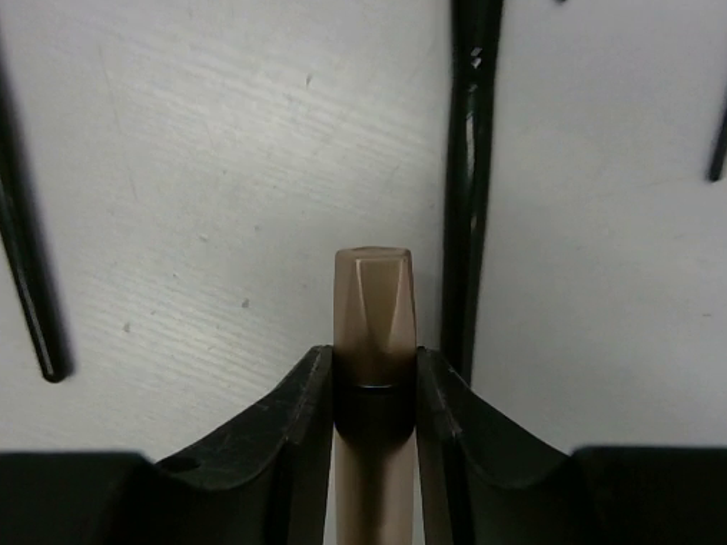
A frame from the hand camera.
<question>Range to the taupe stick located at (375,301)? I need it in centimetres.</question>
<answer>~13.5 cm.</answer>
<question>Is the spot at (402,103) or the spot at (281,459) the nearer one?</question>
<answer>The spot at (281,459).</answer>
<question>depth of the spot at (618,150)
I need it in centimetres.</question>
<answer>~18.6 cm.</answer>
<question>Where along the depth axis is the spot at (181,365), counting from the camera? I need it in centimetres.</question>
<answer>~18.8 cm.</answer>
